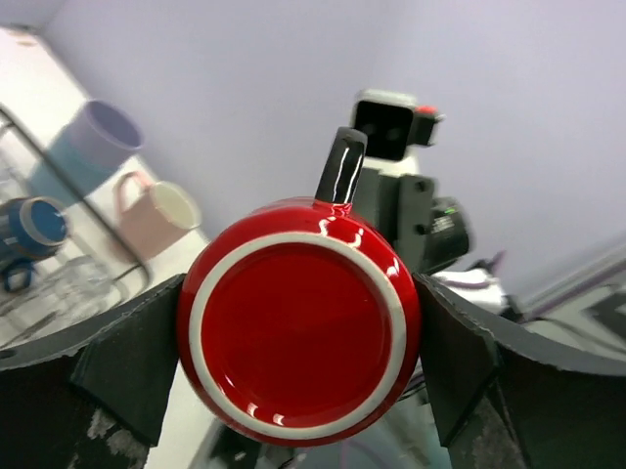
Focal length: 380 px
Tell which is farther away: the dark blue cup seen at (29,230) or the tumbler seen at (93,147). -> the tumbler
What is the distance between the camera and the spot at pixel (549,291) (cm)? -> 75.8 centimeters
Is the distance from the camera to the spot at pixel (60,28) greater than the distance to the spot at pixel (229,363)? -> yes
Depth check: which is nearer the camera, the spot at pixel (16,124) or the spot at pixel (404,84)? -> the spot at pixel (16,124)
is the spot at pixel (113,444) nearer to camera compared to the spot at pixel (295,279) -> yes
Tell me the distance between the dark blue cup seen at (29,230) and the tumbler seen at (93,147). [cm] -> 14.7 centimeters
